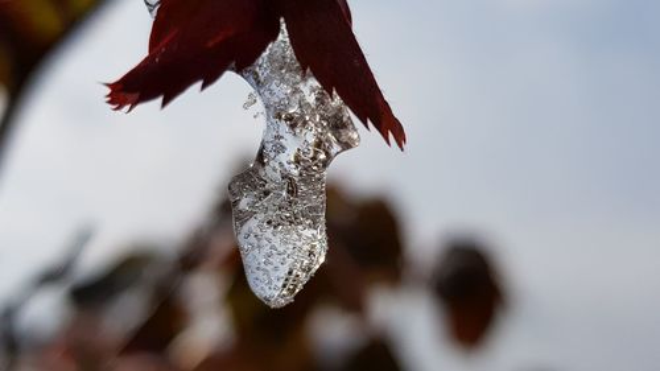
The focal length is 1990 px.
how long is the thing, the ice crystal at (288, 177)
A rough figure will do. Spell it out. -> forty millimetres
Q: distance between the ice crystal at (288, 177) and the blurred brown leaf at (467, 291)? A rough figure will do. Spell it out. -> three hundred seventy-one millimetres
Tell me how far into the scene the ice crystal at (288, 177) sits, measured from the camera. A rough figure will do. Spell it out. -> two hundred eighty-three millimetres
